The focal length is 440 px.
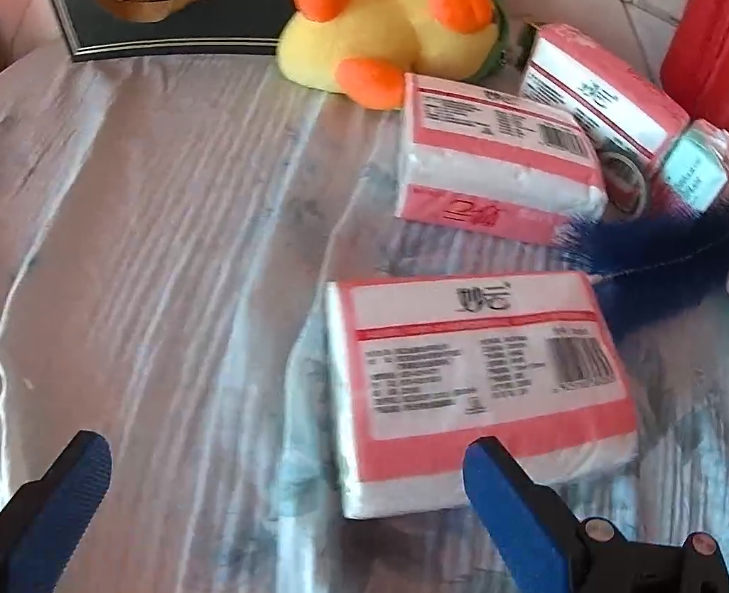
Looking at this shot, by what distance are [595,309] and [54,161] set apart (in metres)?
0.342

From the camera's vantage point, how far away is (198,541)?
14.6 cm

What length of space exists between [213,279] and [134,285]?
43 mm

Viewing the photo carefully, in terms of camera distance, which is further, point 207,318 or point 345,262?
point 345,262

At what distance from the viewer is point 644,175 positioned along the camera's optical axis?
22.5 centimetres

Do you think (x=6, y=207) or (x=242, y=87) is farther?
(x=242, y=87)

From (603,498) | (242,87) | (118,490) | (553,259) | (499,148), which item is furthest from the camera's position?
(242,87)

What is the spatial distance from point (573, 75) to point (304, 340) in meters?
0.240

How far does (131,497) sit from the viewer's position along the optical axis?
150 millimetres

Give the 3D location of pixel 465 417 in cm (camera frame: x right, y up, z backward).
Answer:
(3.4, -3.9, -13.6)

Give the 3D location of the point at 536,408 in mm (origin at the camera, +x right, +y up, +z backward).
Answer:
(61, -37, -140)

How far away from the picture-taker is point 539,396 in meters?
0.142

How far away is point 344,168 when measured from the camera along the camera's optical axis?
0.256 metres

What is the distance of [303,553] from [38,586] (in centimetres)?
10.8

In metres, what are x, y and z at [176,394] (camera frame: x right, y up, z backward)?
(-0.082, -0.044, -0.176)

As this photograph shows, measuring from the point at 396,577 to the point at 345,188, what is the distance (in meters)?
0.200

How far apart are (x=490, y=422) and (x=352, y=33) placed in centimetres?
24.5

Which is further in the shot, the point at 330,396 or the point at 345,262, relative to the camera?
the point at 345,262

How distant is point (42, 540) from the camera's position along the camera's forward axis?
56 millimetres

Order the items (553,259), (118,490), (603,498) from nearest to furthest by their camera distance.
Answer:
(118,490) → (603,498) → (553,259)

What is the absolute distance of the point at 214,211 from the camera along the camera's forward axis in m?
0.231

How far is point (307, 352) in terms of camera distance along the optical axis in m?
0.192

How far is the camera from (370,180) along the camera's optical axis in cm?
25.3
